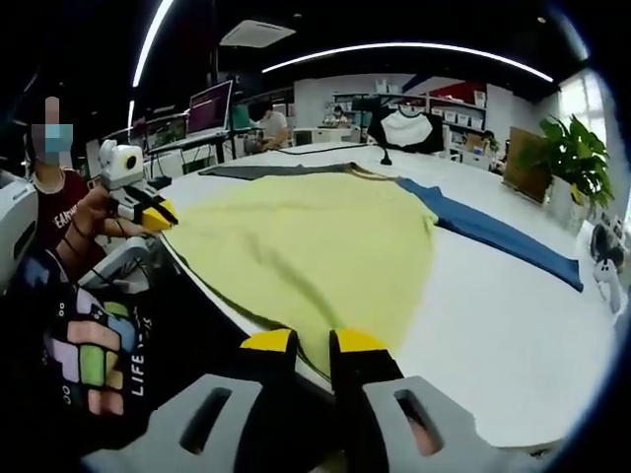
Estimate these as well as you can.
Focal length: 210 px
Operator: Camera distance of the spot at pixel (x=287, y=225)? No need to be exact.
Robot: It's about 10 in away.
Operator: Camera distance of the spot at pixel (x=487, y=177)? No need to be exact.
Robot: It's about 24 in away.
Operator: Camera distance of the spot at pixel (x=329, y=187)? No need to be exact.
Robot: It's about 15 in away.
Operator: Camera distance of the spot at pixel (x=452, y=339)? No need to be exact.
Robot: It's about 4 in away.
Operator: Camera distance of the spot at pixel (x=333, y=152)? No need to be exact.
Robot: It's about 31 in away.
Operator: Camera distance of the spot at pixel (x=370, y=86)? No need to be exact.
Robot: It's about 173 in away.
